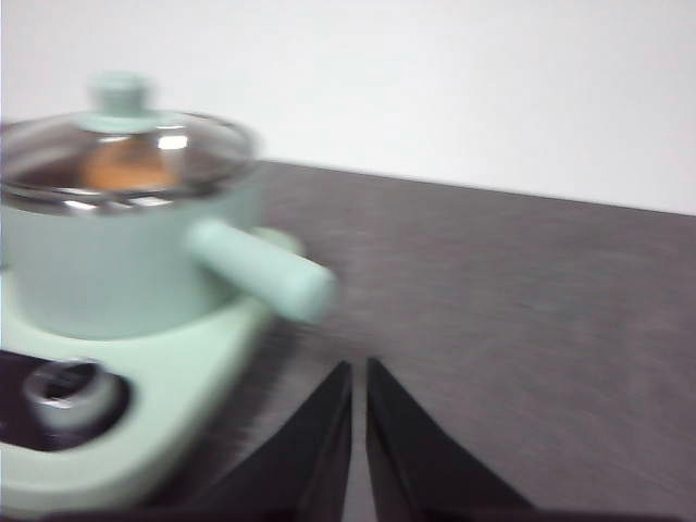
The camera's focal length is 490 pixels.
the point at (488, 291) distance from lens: 46.1 centimeters.
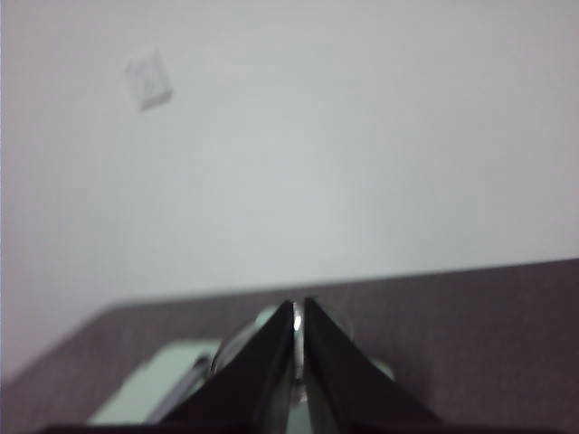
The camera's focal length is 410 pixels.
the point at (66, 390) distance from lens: 75.1 centimeters.
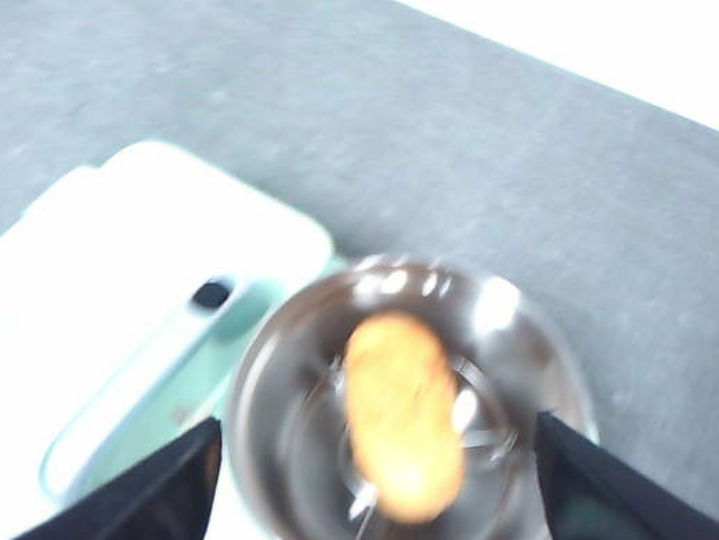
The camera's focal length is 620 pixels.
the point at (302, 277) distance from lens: 36.1 centimeters.
